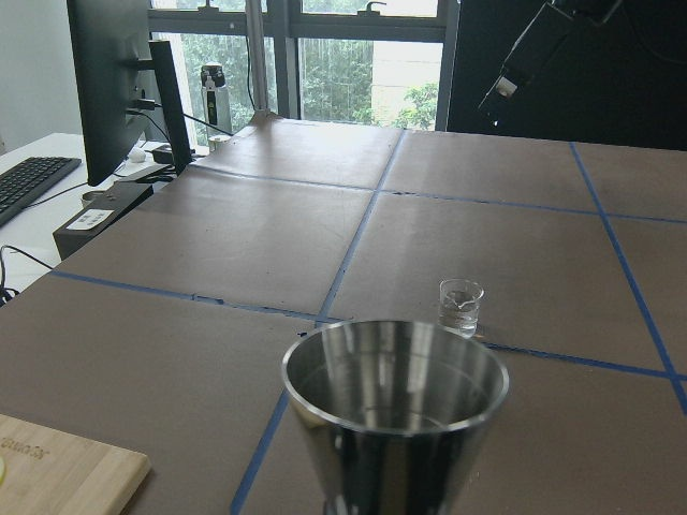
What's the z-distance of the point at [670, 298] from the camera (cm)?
66.2 cm.
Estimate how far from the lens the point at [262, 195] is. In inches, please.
36.6 in.
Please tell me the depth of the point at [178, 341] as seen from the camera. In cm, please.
58.4 cm.
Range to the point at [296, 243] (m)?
0.784 m.
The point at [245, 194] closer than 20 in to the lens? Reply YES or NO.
NO.
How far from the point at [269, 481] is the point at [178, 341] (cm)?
22.2 cm.
